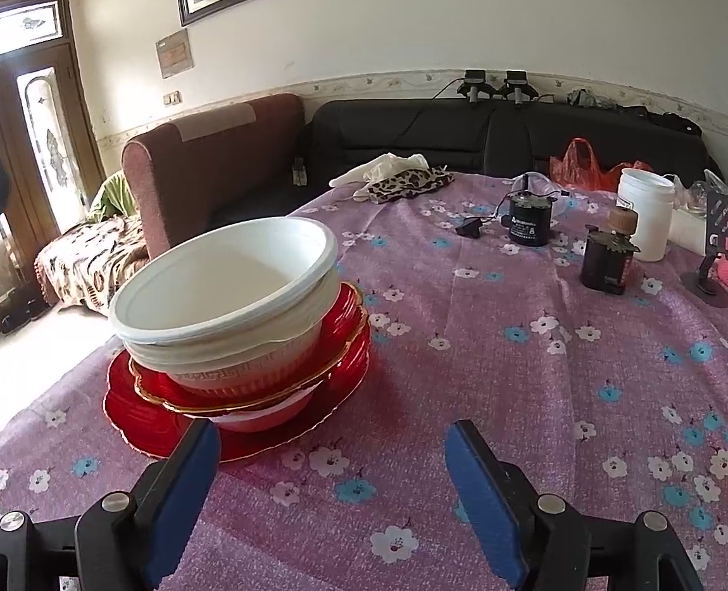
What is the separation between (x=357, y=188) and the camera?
68.8 centimetres

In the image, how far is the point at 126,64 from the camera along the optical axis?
2116 mm

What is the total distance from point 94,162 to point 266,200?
90.71 inches

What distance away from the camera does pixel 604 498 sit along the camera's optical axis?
0.604ft

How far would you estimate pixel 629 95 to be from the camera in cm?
123.8

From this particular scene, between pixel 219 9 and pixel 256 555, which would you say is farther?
pixel 219 9

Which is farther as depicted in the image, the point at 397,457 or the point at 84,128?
the point at 84,128

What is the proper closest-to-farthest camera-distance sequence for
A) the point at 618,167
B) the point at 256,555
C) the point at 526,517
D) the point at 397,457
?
the point at 526,517
the point at 256,555
the point at 397,457
the point at 618,167

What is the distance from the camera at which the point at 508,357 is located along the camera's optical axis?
307 mm

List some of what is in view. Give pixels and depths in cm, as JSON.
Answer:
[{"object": "white jar", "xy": [644, 214], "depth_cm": 39.6}, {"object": "purple flowered cloth", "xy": [590, 391], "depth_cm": 26.3}, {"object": "dark jar", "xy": [606, 261], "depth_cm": 35.5}, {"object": "leopard-print cloth", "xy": [404, 182], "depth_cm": 66.4}]

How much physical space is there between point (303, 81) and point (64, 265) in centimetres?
172.1

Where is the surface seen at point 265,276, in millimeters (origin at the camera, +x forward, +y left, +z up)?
(290, 75, 15)

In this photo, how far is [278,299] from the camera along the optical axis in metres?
0.183

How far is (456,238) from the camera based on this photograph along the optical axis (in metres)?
0.505

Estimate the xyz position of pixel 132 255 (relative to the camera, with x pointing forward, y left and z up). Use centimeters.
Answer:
(148.8, 100.9, 19.2)

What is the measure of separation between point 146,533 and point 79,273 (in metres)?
2.243

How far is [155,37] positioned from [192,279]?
273.1 cm

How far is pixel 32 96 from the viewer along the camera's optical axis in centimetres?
189.0
